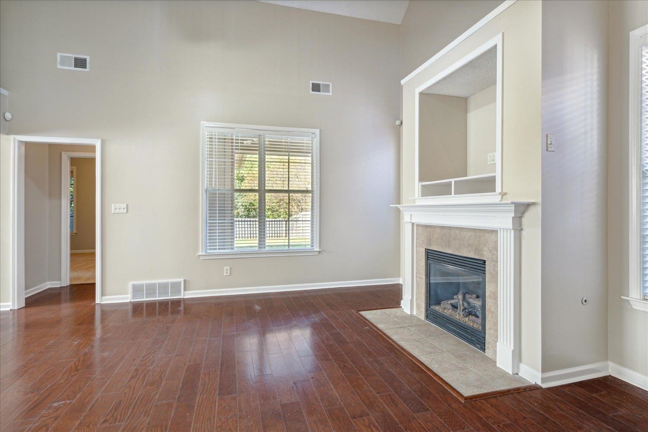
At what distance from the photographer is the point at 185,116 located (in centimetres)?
448

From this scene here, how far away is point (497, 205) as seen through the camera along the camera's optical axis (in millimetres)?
2383

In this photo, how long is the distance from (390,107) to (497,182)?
3.17 metres

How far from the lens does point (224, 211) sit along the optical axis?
463 centimetres

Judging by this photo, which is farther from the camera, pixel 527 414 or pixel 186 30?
pixel 186 30

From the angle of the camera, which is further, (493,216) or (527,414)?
(493,216)

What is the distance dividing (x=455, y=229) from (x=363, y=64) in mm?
3335

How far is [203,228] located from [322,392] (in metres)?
3.05

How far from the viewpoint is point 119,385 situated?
223cm

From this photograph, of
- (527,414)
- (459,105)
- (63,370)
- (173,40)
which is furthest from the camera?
(173,40)

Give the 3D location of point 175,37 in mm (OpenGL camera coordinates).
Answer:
(-2006, 2402, -4441)

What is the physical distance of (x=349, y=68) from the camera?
5.11 metres

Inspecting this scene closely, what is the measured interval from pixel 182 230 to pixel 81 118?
1.86 m

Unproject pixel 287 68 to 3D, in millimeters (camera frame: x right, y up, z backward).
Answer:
(-543, 2175, -4844)

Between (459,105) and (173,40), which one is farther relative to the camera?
(173,40)

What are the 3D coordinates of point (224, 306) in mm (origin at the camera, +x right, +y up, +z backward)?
(-1242, -1129, -4109)

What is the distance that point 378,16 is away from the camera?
5203 mm

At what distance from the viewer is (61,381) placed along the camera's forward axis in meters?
2.28

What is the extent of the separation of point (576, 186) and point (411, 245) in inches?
66.4

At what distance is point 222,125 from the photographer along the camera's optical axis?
460 cm

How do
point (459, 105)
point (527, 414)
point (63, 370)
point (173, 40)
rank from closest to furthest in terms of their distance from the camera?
point (527, 414)
point (63, 370)
point (459, 105)
point (173, 40)

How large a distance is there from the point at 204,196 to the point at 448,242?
3195 mm

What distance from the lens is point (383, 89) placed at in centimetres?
528
